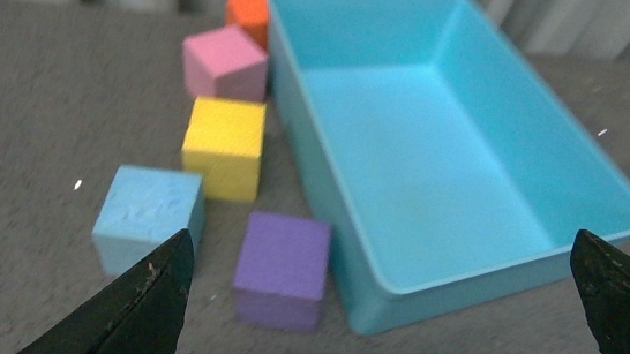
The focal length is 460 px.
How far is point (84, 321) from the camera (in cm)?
7.0
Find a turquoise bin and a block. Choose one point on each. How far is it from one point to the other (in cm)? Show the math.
Turquoise bin: at (455, 179), depth ~ 47.1 cm
Block: at (283, 260), depth ~ 30.1 cm
Gap in the image plane ~ 16.1 cm
Depth gap = 47.1 - 30.1 = 17.0 cm
Total distance = sqrt(gap in the image plane**2 + depth gap**2) = sqrt(16.1**2 + 17.0**2) = 23.4 cm
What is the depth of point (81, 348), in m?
0.07
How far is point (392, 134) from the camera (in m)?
0.50
